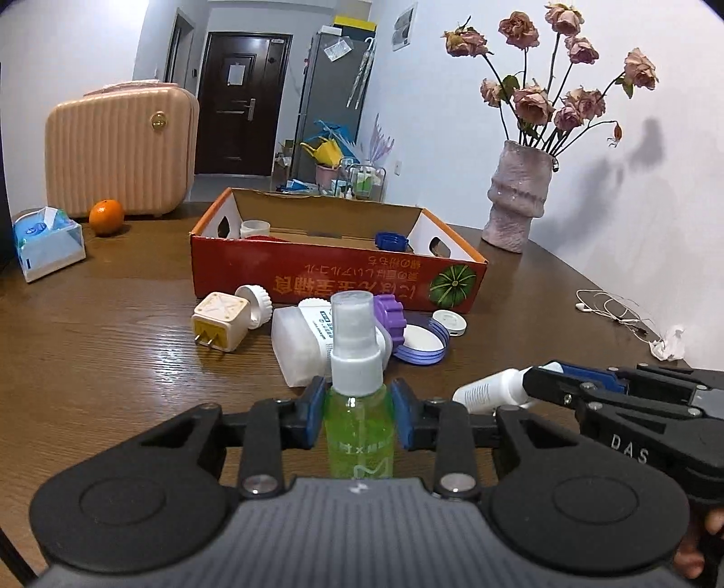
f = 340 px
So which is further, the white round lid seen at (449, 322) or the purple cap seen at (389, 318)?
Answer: The white round lid
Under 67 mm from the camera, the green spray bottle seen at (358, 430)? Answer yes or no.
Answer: No
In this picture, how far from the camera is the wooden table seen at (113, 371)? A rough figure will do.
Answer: 212 mm
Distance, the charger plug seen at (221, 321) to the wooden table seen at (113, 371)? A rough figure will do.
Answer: 102 mm
